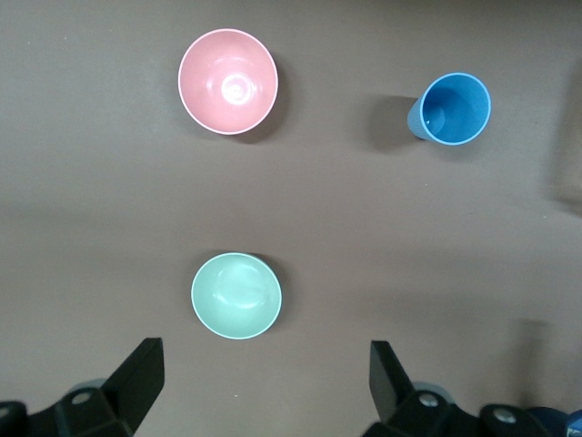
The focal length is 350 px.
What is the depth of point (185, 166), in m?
0.548
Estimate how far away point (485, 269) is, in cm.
55.2
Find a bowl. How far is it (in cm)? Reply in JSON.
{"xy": [227, 75], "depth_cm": 51.1}
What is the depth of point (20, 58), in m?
0.533
